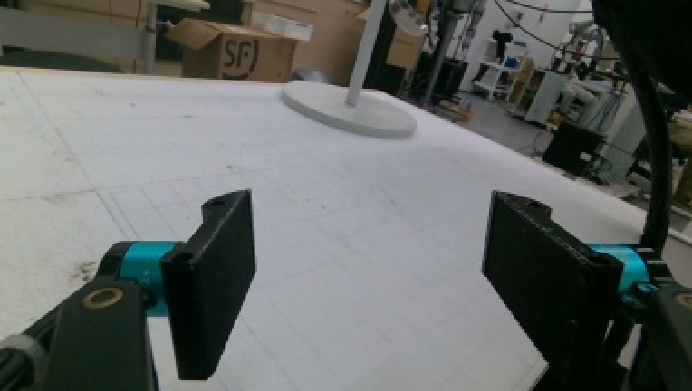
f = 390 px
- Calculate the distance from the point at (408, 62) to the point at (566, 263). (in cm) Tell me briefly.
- Just about 316.3 cm.
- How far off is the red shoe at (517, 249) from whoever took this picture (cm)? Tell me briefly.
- This image doesn't seem to have a red shoe in it.
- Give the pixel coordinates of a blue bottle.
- This image doesn't seem to have a blue bottle in it.
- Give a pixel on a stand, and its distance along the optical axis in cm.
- (348, 111), 56.4 cm
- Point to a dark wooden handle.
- I don't see the dark wooden handle anywhere in the frame.
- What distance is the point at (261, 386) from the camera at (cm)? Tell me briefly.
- About 16.3 cm.
